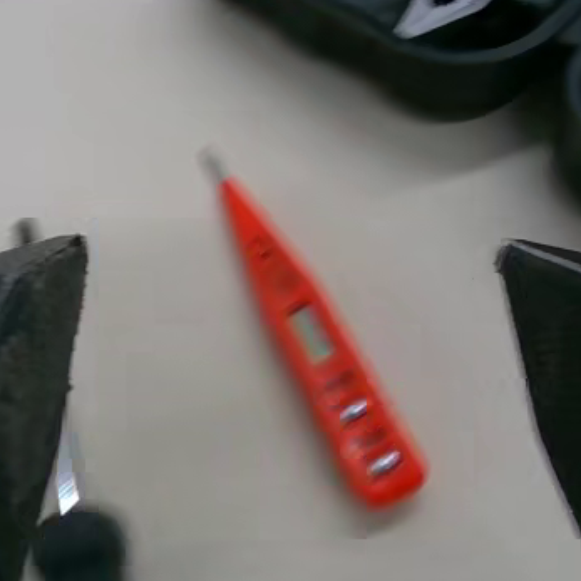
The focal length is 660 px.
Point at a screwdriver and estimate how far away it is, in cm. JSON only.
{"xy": [377, 456], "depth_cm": 16.8}
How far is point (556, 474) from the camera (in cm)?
8.2
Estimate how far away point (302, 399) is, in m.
0.18
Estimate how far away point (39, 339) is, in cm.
7.6
